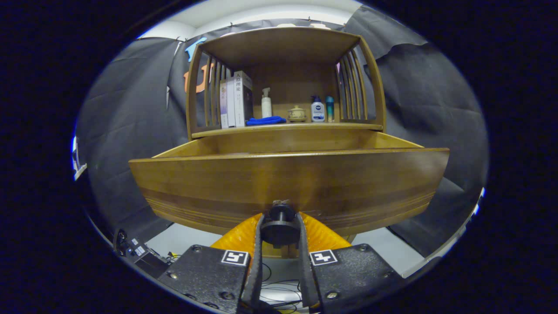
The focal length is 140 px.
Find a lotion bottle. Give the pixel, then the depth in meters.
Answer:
(318, 109), 0.592 meters

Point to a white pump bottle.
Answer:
(266, 104)

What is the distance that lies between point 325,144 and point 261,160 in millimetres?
250

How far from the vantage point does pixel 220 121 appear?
0.519m

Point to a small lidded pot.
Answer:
(297, 114)

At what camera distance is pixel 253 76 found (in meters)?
0.579

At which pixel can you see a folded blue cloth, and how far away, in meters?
(265, 121), 0.522 meters

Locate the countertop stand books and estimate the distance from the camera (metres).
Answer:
(238, 100), 0.480 metres

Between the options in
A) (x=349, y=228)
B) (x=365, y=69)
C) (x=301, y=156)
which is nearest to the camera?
(x=301, y=156)

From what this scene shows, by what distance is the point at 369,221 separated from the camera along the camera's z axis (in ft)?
0.513

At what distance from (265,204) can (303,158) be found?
72mm

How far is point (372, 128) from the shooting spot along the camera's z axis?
30.8 cm

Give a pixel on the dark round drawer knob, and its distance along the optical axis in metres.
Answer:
[280,225], 0.103 metres

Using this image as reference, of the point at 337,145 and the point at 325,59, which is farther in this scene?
the point at 325,59

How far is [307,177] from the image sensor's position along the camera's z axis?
0.456ft

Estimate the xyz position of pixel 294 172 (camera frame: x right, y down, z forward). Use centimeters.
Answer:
(1.1, 1.5, 13.8)

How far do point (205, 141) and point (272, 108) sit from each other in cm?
40.3

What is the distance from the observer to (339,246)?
2.85 inches

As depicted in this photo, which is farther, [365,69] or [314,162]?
[365,69]

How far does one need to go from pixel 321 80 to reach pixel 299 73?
0.383 feet

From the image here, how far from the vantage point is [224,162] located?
0.448ft

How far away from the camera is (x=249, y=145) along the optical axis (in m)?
0.359

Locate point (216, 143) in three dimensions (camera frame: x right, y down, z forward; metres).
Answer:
(-0.191, -0.052, 0.367)
